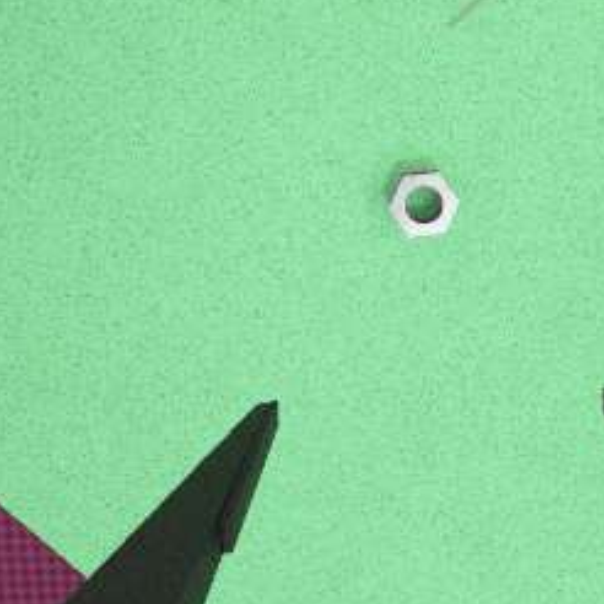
The distance from the camera to the nut at pixel (430, 222) is 15 inches.
Relative to the camera, the spot at (367, 286) sits at a depth of 17 inches.
The actual distance between the nut at pixel (430, 222) and the spot at (403, 578) is close to 10 inches.
In this photo, of the spot at (602, 232) and the spot at (403, 578), the more distant one is the spot at (403, 578).
The spot at (502, 35) is at a depth of 14 inches.
The Euclidean distance from the spot at (367, 286) to the spot at (364, 217) measures 2 inches.
The range from the camera to the spot at (364, 217) is 16 inches.
